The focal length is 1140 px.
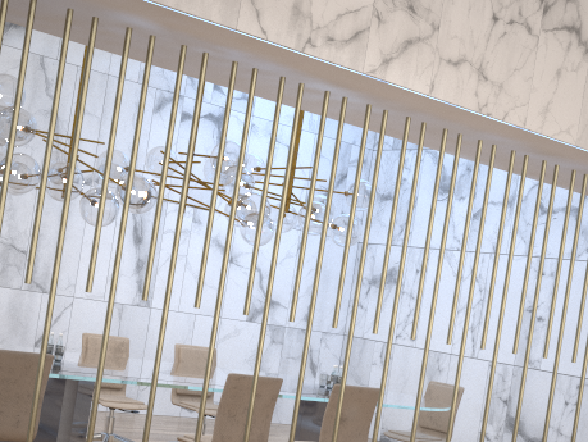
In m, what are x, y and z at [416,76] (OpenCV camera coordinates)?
(0.51, -0.60, 4.79)

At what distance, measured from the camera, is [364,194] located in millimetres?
10040

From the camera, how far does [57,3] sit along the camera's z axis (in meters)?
4.29

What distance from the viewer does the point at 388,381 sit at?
14267 mm

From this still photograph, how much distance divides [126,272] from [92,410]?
8.92 m

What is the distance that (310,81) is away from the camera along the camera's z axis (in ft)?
16.2

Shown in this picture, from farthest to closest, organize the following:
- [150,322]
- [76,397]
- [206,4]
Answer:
[150,322] > [76,397] > [206,4]

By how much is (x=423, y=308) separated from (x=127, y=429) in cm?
421

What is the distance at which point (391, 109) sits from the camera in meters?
5.29

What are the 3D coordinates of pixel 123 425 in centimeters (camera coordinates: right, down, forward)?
(-180, 217, 1193)

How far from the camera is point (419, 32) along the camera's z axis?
189 inches

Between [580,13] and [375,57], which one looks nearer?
[375,57]

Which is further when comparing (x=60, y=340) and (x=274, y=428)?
(x=274, y=428)

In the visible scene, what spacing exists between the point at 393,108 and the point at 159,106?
27.2ft

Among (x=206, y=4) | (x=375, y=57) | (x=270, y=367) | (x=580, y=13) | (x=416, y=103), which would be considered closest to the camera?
(x=206, y=4)

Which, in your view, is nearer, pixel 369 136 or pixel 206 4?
pixel 206 4

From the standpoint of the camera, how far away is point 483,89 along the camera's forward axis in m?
5.04

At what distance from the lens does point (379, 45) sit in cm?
466

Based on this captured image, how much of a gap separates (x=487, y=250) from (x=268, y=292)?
29.4 ft

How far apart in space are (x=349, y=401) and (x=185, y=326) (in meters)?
5.15

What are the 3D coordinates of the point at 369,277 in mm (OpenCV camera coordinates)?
(994, 743, 14893)

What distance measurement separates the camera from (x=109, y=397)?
401 inches

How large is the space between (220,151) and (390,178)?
10.5m
